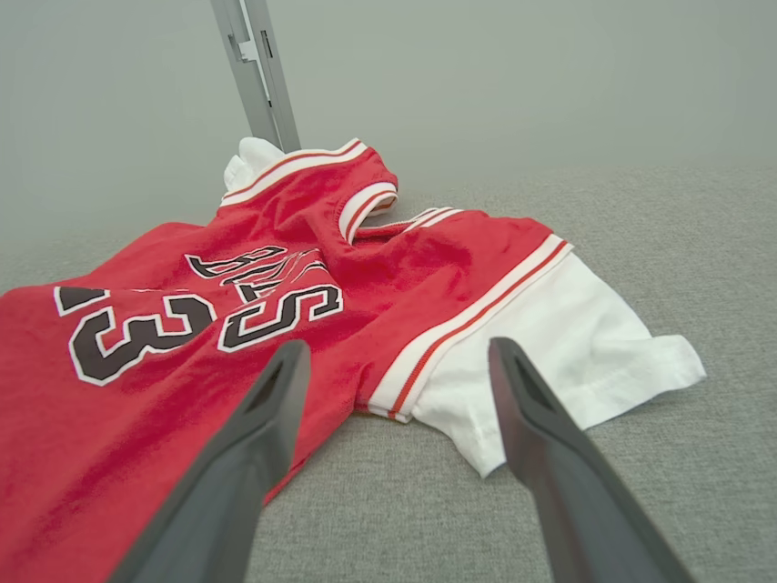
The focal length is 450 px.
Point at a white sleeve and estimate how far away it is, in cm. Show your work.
Pixel: (606, 365)
Opposite edges: (498, 312), (588, 427)
Apparent size = sqrt((588 - 498)^2 + (427 - 312)^2) = 146 px
True size: about 7.1 cm
Depth = focal length * true size / apparent size = 450 * 7.1 / 146 = 21.9 cm
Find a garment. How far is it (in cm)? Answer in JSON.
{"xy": [60, 394], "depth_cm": 23.0}
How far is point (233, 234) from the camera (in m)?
0.36
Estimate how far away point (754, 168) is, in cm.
38.4
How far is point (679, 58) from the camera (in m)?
0.62
